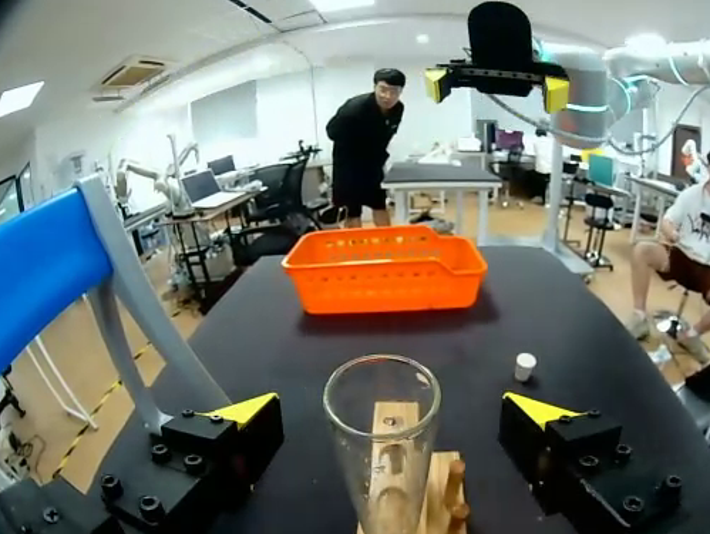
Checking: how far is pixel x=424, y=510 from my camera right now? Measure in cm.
Estimated at 16.3 centimetres.

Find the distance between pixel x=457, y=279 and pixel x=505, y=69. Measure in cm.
My estimate is 28.1 centimetres.

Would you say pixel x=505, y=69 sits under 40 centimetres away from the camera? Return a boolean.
True

